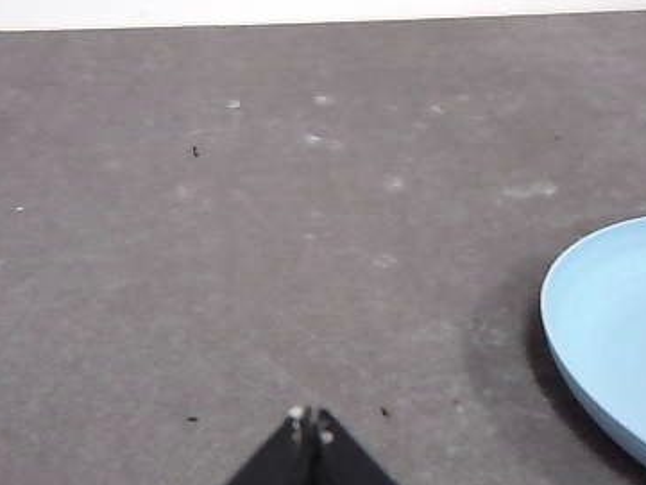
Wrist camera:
farther from camera: the point at (595, 464) or the point at (321, 451)? Answer in a sentence.
Answer: Comparing how far the point at (595, 464) and the point at (321, 451) are from the camera, the farther is the point at (595, 464).
Need to know if the point at (265, 85) is further from the camera than the point at (244, 265).
Answer: Yes
The point at (68, 95) vs the point at (414, 421), which is nearer the lens? Answer in a sentence.
Answer: Between the point at (68, 95) and the point at (414, 421), the one that comes first in depth is the point at (414, 421).
Find out if the point at (519, 464) is farther than 100 millimeters from the camera
Answer: Yes
